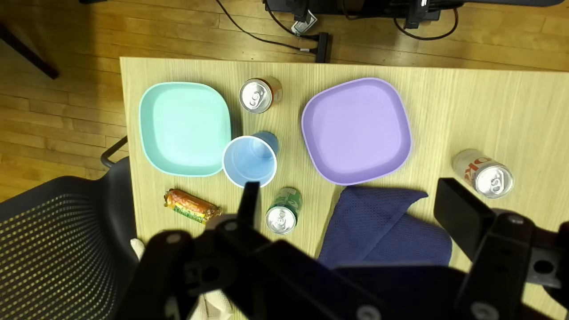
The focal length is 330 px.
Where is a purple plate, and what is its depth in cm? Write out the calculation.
Location: (356, 132)
Edge pixels: (307, 148), (406, 115)
Size in the image = √((406 − 307)² + (148 − 115)²) = 104 px
Physical size ≈ 18.5 cm
Depth = focal length × physical size ÷ size in the image = 330 × 18.5 ÷ 104 = 58.7 cm
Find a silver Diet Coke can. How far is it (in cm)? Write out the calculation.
Location: (486, 174)
Edge pixels: (454, 157), (510, 189)
Size in the image = √((510 − 454)² + (189 − 157)²) = 64 px
Physical size ≈ 10.5 cm
Depth = focal length × physical size ÷ size in the image = 330 × 10.5 ÷ 64 = 54.1 cm
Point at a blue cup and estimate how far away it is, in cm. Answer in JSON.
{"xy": [250, 152], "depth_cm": 60.7}
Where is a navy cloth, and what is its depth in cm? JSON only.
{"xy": [376, 234], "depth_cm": 61.4}
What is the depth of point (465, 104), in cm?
56.7
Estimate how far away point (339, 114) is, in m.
0.606
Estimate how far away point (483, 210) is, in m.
0.128
